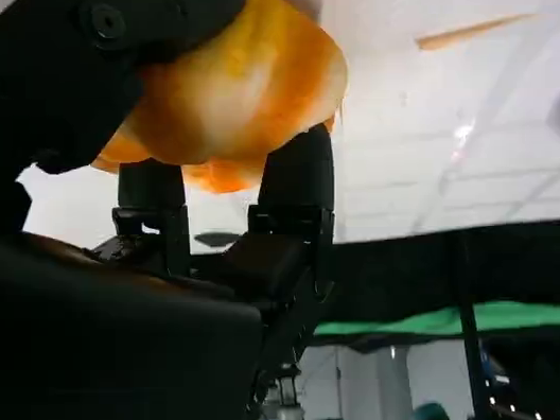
The surface at (558,74) and the surface at (392,367) sit about 152 centimetres from each other.
Along the camera's viewing axis, the surface at (545,83) is 20 centimetres out.
The camera sees the surface at (488,119) at a depth of 24 centimetres.
The surface at (538,353) and the surface at (488,119) sit about 306 centimetres from each other.
From where the picture was taken, the surface at (531,146) is about 28 centimetres away.
The surface at (392,367) appears at a camera distance of 155 centimetres.
The straight-line distance between the surface at (531,146) and the surface at (449,12) is 16 centimetres.
